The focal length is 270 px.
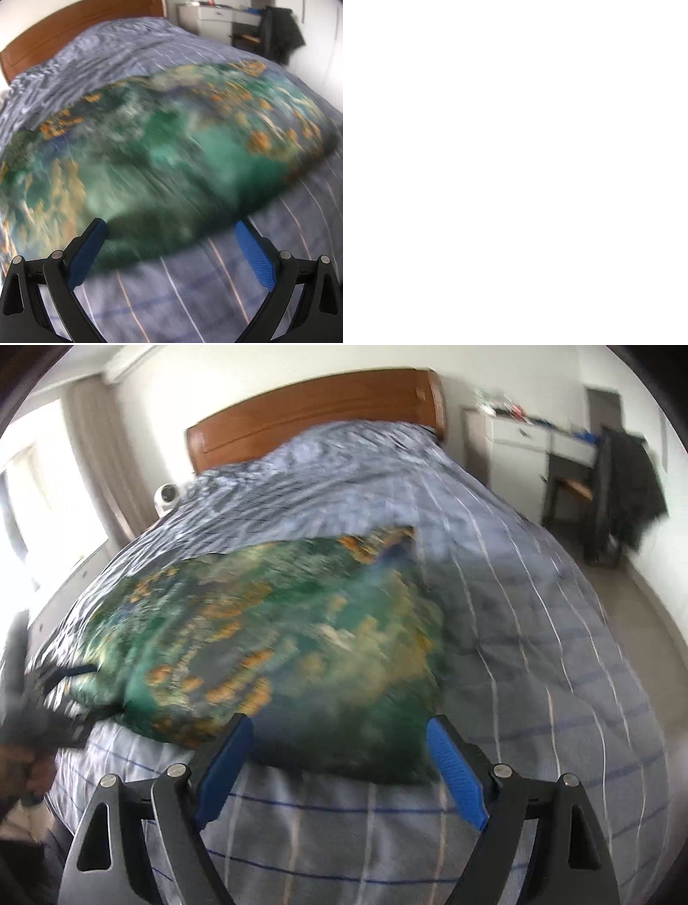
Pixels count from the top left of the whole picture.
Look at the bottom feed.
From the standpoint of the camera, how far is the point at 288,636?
0.21 meters

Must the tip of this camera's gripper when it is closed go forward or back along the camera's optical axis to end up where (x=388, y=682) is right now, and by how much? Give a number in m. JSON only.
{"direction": "forward", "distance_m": 0.044}

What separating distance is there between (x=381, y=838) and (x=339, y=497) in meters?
0.70

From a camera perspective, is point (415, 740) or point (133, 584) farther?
point (133, 584)

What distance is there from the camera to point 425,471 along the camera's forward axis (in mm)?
707

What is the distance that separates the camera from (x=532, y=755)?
14.5 cm

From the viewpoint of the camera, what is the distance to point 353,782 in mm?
158

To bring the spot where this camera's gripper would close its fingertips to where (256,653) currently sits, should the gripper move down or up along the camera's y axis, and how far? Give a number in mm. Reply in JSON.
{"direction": "up", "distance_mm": 28}

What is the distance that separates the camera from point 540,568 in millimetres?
267

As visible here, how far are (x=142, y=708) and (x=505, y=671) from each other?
0.33 meters

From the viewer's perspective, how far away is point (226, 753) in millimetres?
80

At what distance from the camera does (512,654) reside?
19.7cm

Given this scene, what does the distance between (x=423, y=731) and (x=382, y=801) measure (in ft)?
0.18

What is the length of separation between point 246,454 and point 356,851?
2062 millimetres

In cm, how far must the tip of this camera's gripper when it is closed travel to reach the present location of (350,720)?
3.4

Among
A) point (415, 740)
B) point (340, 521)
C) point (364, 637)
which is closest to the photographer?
point (415, 740)

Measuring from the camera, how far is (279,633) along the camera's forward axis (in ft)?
0.71

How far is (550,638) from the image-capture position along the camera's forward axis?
0.20 m

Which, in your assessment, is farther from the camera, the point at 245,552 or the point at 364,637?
the point at 245,552

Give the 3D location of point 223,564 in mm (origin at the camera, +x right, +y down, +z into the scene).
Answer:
(-155, -104, 320)

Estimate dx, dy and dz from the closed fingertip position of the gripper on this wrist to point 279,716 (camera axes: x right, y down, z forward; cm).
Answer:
(-4.1, 1.3, 3.8)

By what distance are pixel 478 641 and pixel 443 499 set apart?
422 mm

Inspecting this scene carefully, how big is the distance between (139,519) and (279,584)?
8.327ft

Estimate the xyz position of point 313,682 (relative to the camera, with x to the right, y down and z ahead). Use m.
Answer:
(-0.017, 0.027, 0.175)

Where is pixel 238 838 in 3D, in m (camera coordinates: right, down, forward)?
(-0.070, 0.136, 0.135)

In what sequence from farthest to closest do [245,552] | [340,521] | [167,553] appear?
[167,553], [340,521], [245,552]

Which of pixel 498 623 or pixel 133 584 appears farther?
pixel 133 584
